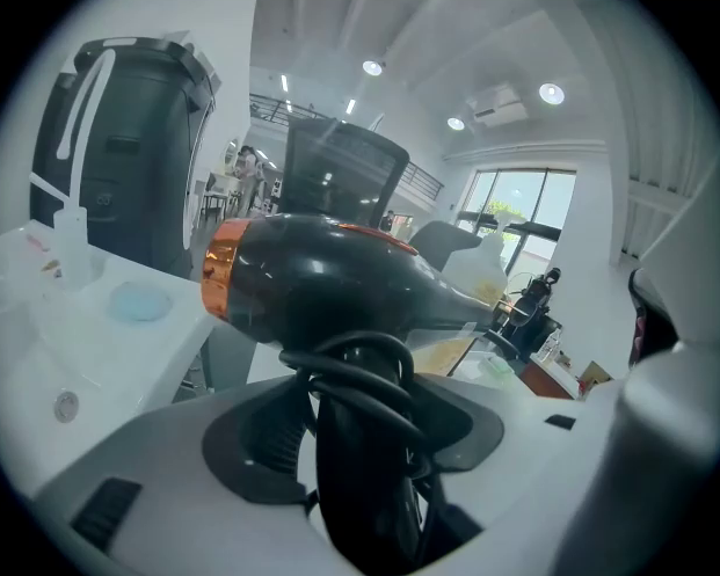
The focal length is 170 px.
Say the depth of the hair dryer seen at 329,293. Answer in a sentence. The camera sees the hair dryer seen at 329,293 at a depth of 9.3 cm.
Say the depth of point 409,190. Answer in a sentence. The camera sees point 409,190 at a depth of 584.7 cm.
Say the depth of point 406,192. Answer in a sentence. The camera sees point 406,192 at a depth of 585.8 cm.
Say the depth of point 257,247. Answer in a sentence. The camera sees point 257,247 at a depth of 8.8 cm.
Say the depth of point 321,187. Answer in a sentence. The camera sees point 321,187 at a depth of 64.0 cm.
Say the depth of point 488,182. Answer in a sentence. The camera sees point 488,182 at a depth of 456.3 cm.
